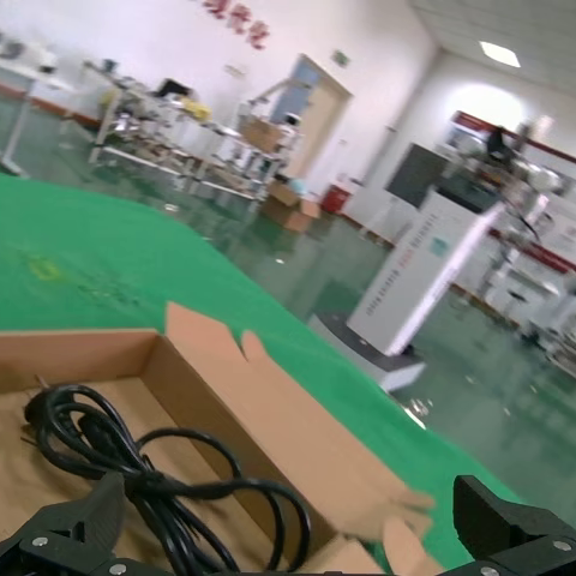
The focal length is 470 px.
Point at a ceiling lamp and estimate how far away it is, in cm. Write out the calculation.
Position in the image: (499, 53)
Edge pixels: (481, 48), (517, 60)
Apparent span = sqrt((517 - 481)**2 + (60 - 48)**2) = 38 px
True span ~ 46.7 cm
Depth = focal length * true span / apparent span = 470 * 46.7 / 38 = 577.6 cm
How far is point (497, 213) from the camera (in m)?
2.322
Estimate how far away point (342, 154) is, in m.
6.591
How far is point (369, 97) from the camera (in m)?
6.389
